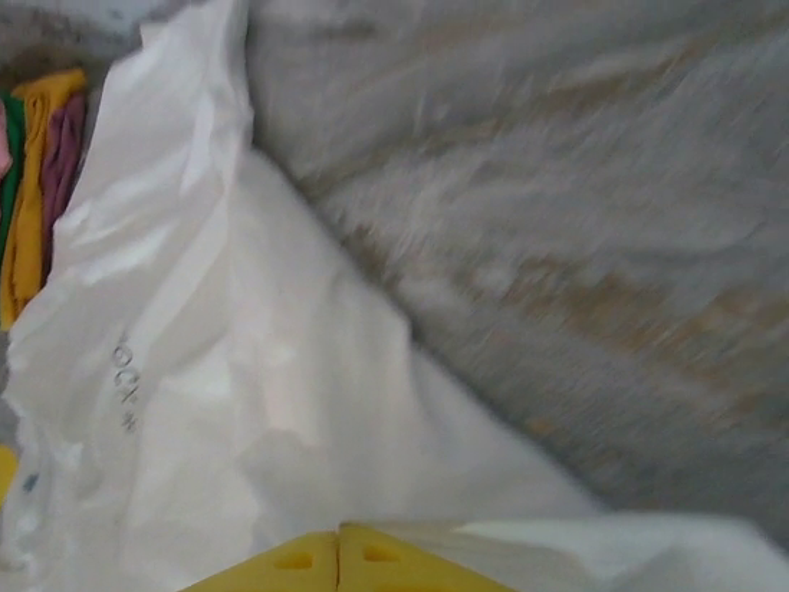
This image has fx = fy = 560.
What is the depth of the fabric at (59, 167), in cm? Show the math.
Real size ~ 14.5 cm
Edges: (43, 264), (71, 97)
Apparent size = sqrt((71 - 43)**2 + (264 - 97)**2) = 169 px
Depth = focal length * real size / apparent size = 560 * 14.5 / 169 = 48.0 cm
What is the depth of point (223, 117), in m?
0.351
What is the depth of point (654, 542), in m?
0.187
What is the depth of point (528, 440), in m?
0.225
